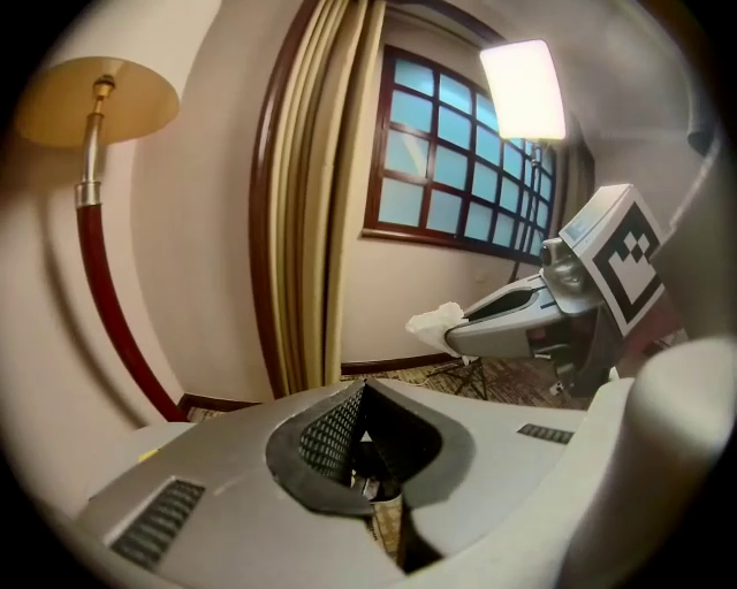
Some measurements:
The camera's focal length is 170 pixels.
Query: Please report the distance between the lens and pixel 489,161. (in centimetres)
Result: 82.3
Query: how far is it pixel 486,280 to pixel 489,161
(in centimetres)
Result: 82.0
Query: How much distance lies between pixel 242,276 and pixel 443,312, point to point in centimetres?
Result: 60.6
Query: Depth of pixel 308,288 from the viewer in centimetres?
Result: 58.9
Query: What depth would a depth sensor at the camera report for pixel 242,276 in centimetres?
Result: 51.4
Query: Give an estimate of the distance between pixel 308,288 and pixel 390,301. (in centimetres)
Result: 54.9
